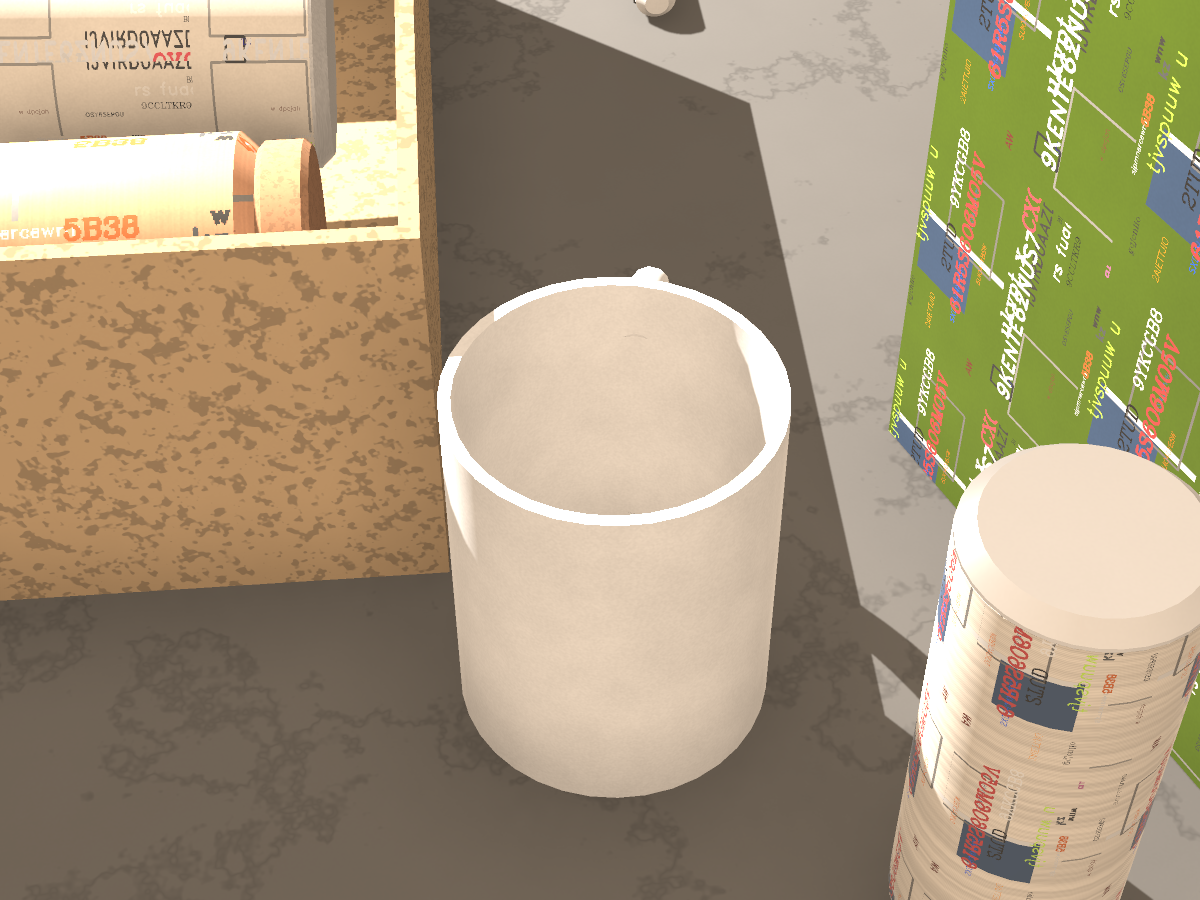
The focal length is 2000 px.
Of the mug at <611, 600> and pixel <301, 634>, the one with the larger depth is pixel <301, 634>.
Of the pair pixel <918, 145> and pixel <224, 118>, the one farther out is pixel <918, 145>.
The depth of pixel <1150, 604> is 37.1 centimeters.
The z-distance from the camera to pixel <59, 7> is 57.0 centimeters.
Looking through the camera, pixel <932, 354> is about 55.0 centimeters away.
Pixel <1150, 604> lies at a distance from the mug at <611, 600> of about 12.5 centimeters.
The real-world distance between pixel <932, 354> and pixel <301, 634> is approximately 18.8 centimeters.
